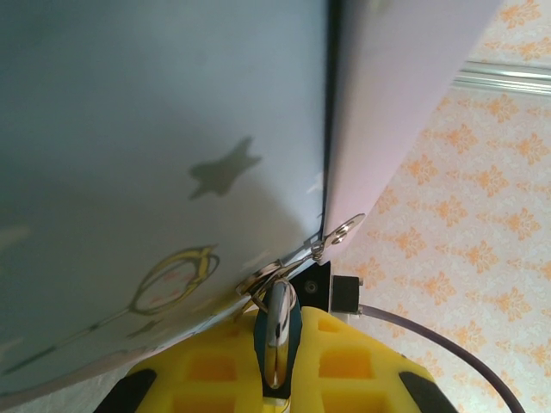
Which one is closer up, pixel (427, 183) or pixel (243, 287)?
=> Pixel (243, 287), by the look of it.
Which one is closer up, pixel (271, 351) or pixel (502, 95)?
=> Pixel (271, 351), by the look of it.
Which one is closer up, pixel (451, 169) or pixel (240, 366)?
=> Pixel (240, 366), by the look of it.
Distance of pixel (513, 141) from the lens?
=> Roughly 24.6 inches from the viewpoint.
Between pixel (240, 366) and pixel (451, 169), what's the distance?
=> ~26.4 inches
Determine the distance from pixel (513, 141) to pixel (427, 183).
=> About 6.9 inches, straight-line.
